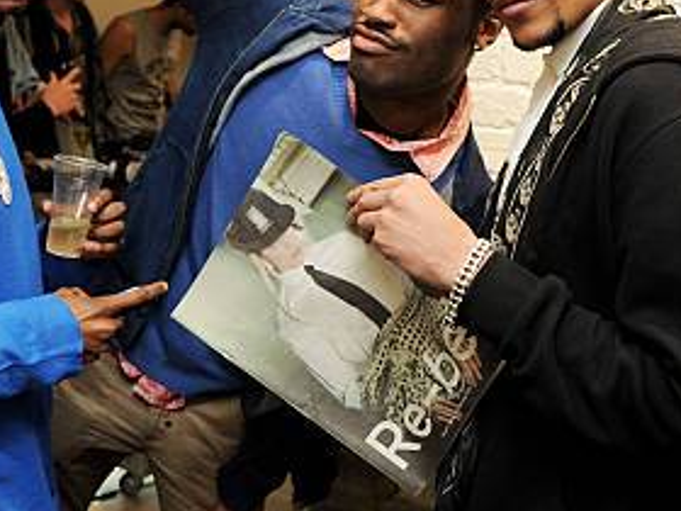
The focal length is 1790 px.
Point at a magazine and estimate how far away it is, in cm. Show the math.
Location: (336, 322)
Edge pixels: (239, 208), (446, 451)
Size in pixels = √((446 - 239)² + (451 - 208)²) = 319 px
True size ≈ 35.8 cm
Distance = focal length · true size / size in pixels = 1790 · 35.8 / 319 = 200.9 cm
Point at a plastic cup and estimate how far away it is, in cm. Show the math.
Location: (71, 203)
Edge pixels: (62, 256), (81, 156)
Size in pixels = √((81 - 62)² + (256 - 156)²) = 102 px
True size ≈ 12.1 cm
Distance = focal length · true size / size in pixels = 1790 · 12.1 / 102 = 212.3 cm
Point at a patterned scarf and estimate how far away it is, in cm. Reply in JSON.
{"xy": [514, 220], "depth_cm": 187.7}
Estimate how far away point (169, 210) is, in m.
2.365
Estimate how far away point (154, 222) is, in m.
2.375
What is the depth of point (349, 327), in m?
2.006
